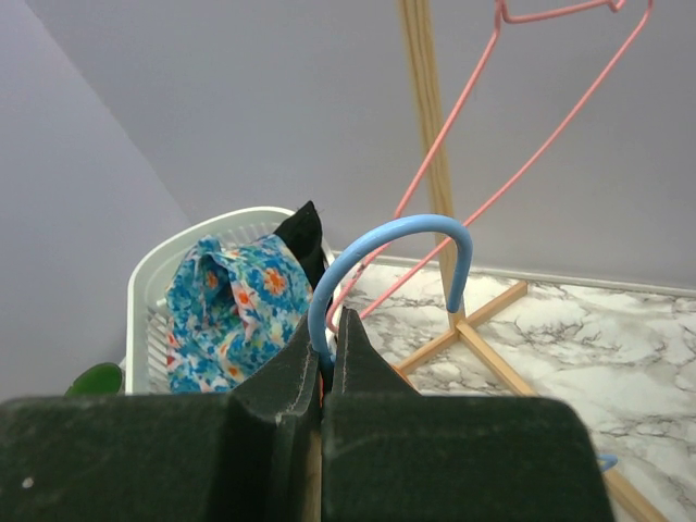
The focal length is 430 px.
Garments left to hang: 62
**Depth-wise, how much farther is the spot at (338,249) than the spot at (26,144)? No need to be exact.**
Around 212 millimeters.

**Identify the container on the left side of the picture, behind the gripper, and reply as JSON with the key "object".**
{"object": "white plastic basket"}

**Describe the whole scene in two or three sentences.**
A dark gripper is at the bottom of the view, with a light blue curved hook rising between its fingers. Behind it are a white basket holding blue floral fabric and a black item, and a wooden stand with a pink hanger in front of it. The background is a plain grey wall above a marble-patterned surface.

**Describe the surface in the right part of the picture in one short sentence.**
It is a white surface with a grey marble pattern.

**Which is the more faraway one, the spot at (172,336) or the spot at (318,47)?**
The spot at (172,336).

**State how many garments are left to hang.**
62 garments

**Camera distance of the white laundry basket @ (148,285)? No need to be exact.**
Around 758 millimeters.

